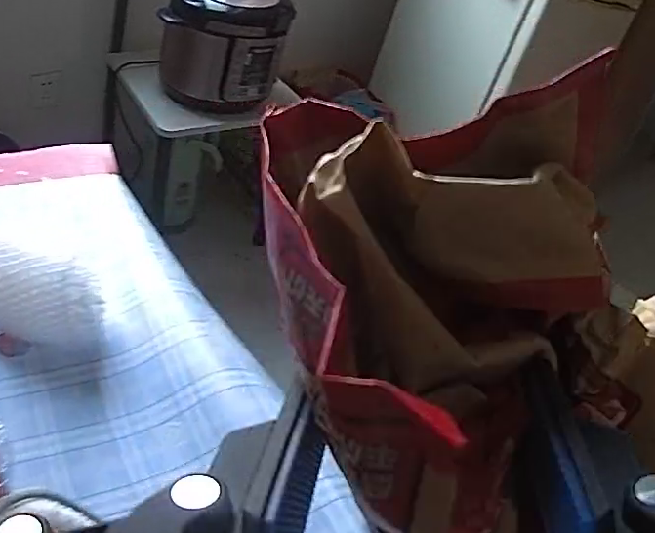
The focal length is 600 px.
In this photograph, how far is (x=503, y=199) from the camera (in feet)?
0.307

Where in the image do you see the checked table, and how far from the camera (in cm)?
(133, 309), 44.9 cm

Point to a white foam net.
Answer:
[35,295]

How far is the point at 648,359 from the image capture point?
0.330 feet

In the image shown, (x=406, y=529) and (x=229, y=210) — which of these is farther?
(x=229, y=210)

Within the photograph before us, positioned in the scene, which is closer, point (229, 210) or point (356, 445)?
point (356, 445)

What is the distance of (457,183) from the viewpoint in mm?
94

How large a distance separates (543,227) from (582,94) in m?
0.031

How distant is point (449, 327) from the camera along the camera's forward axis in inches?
3.86

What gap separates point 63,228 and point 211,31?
0.751 meters

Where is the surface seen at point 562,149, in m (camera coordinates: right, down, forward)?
(0.044, -0.022, 0.105)

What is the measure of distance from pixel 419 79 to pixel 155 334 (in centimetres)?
138.3

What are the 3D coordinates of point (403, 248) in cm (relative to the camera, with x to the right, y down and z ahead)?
(1.2, -0.3, 9.8)

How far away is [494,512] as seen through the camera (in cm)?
9.5

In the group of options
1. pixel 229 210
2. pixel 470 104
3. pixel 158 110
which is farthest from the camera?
pixel 229 210

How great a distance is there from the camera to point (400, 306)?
0.091m

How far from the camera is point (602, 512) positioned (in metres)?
0.069

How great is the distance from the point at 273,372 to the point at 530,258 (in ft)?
4.253

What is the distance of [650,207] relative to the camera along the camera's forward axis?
246.3 centimetres
